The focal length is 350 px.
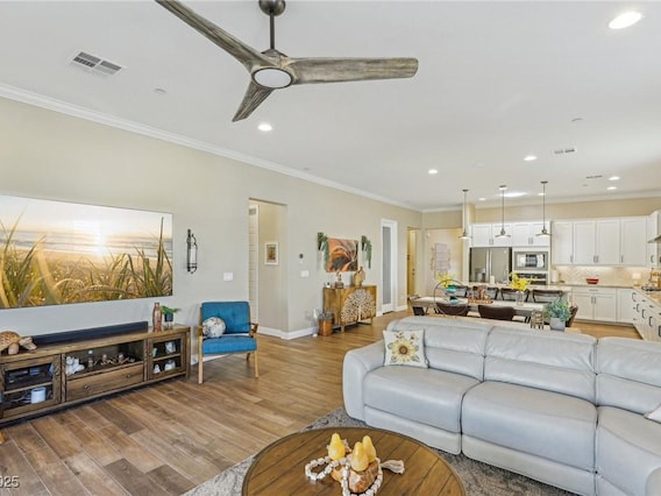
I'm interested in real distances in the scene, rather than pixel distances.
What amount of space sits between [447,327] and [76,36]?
3828mm

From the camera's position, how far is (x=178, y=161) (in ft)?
15.1

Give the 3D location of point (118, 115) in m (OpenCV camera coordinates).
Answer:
(-2.36, -1.47, 3.87)

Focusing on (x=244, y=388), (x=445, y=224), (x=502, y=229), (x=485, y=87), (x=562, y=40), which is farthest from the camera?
(x=445, y=224)

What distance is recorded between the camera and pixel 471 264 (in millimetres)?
9601

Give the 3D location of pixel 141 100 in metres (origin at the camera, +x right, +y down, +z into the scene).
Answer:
(-1.91, -1.48, 3.52)

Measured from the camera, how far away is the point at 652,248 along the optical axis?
24.1 ft

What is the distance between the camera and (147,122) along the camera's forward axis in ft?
13.4

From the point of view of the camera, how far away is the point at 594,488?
2.09m

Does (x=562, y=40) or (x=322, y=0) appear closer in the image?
(x=322, y=0)

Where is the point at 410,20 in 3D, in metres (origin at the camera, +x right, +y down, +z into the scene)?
(0.52, -1.48, 2.30)

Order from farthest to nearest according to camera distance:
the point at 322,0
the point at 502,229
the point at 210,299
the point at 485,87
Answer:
the point at 502,229 > the point at 210,299 > the point at 485,87 > the point at 322,0

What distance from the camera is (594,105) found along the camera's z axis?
140 inches

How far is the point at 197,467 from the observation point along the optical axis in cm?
247

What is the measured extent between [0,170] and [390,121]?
12.8ft

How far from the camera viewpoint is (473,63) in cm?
280

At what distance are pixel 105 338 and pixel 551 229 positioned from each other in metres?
9.54

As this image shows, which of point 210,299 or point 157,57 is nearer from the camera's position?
point 157,57

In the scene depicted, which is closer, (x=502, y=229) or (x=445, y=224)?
(x=502, y=229)

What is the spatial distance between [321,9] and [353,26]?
264mm

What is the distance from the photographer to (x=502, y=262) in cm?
920

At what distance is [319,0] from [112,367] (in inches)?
150

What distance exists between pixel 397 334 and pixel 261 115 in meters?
2.74
